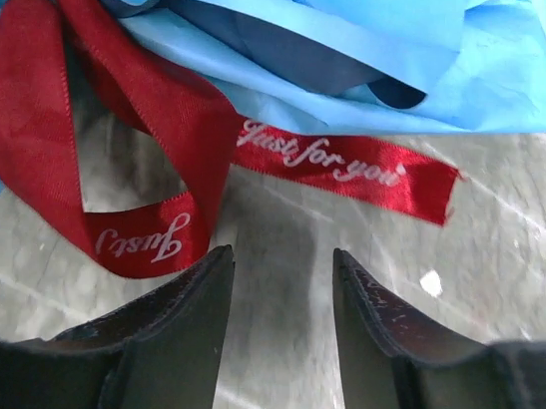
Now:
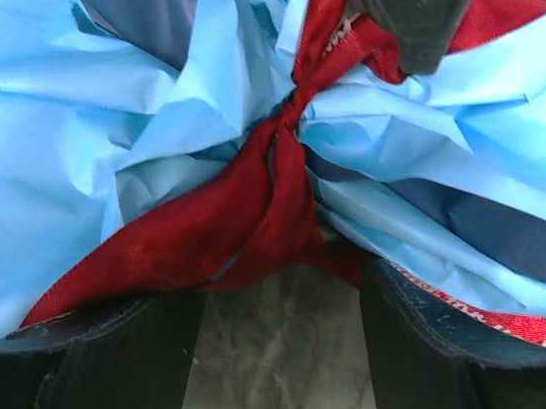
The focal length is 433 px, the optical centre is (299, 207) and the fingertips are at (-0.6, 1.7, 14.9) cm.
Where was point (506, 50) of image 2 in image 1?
out of view
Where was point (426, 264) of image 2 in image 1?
[242, 98]
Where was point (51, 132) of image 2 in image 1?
out of view
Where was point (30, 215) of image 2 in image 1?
out of view
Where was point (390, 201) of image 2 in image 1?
[183, 32]
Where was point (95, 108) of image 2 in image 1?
out of view
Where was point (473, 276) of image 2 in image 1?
[281, 102]
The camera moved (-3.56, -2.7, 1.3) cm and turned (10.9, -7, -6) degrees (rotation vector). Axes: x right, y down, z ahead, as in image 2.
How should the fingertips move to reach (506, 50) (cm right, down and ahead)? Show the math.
In image 1: out of view, so can't triangulate
Depth: about 13.6 cm
Right of the camera = (x - centre x) * depth / focal length = (506 - 299) * 13.6 / 433 = 6.5 cm
Down from the camera = (y - centre y) * depth / focal length = (50 - 207) * 13.6 / 433 = -4.9 cm
Offset = (right, down, depth) - fingertips = (6.5, -4.9, 13.6) - (-0.6, 1.7, 14.9) = (7.1, -6.6, -1.3) cm
Between the fingers? no
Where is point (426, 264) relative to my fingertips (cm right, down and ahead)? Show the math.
In image 1: (242, 98)
Lens distortion: small
Without the rotation = (242, 98) rotated by (-10.9, 7, 6) degrees = (303, 181)
Parallax in x = 303 - 426 = -123 px
Pixels from centre = 303 - 299 = 4 px
Depth = (focal length * move right - pixels from centre * move ahead) / parallax = (433 * (-3.56) - 4 * 1.3) / (-123) = (-1541.48 - 5.2) / (-123) = -1546.68 / (-123) = 12.6 cm
Right of the camera = (x - centre x) * depth / focal length = (426 - 299) * 12.6 / 433 = 3.7 cm
Down from the camera = (y - centre y) * depth / focal length = (264 - 207) * 12.6 / 433 = 1.7 cm
Offset = (right, down, depth) - fingertips = (3.7, 1.7, 12.6) - (-0.6, 1.7, 14.9) = (4.3, 0.0, -2.3) cm
Between the fingers? no
